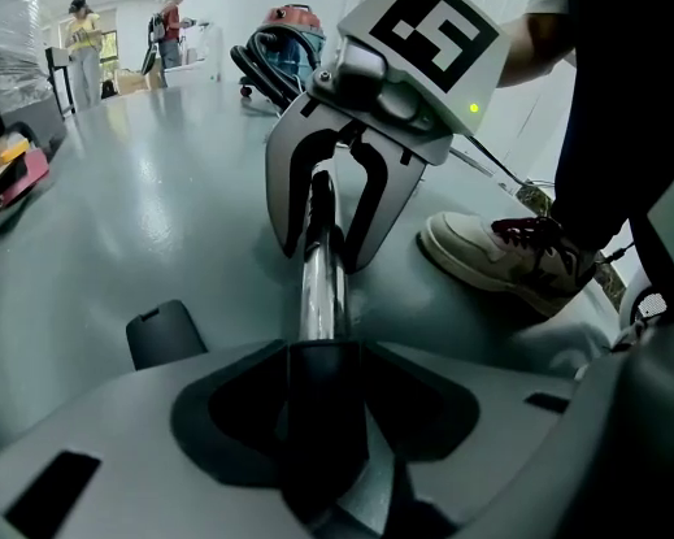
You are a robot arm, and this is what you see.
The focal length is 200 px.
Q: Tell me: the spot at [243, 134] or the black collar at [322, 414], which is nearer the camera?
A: black collar at [322, 414]
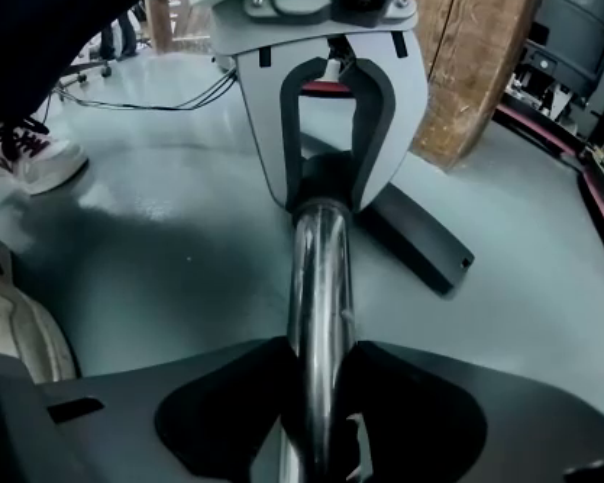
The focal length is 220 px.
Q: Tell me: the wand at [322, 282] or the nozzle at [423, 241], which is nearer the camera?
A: wand
